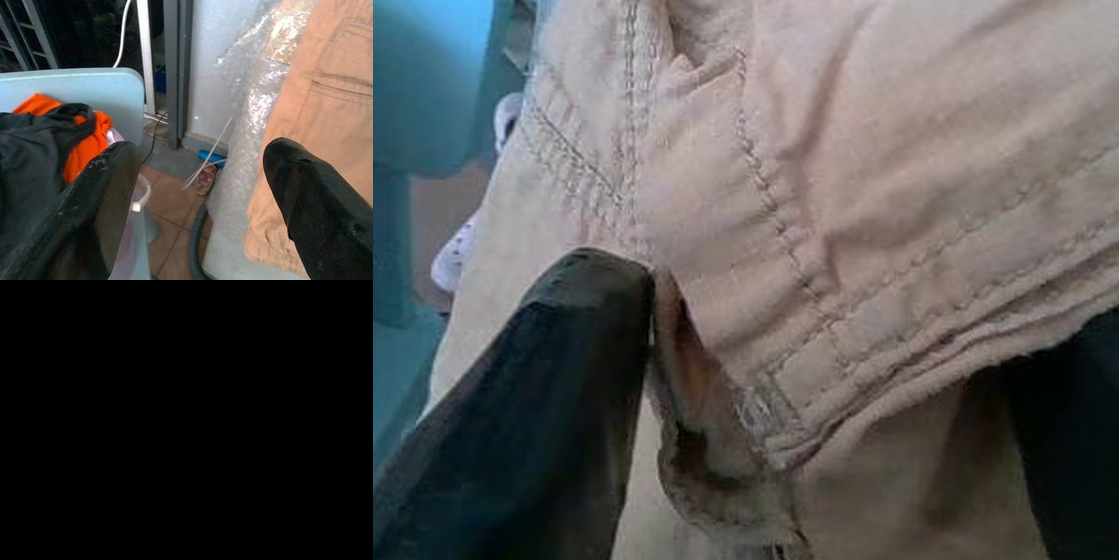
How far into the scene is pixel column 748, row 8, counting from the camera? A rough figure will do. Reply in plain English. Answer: About 10 centimetres.
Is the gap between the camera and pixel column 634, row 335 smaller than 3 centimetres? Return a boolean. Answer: False
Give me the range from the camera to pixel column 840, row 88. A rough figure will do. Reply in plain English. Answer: It's roughly 8 centimetres from the lens.
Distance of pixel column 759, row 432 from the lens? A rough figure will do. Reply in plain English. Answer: About 8 centimetres.
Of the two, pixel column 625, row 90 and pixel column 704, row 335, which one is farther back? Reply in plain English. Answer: Pixel column 625, row 90 is the more distant one.
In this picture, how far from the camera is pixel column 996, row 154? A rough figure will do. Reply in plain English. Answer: The depth is 7 centimetres.
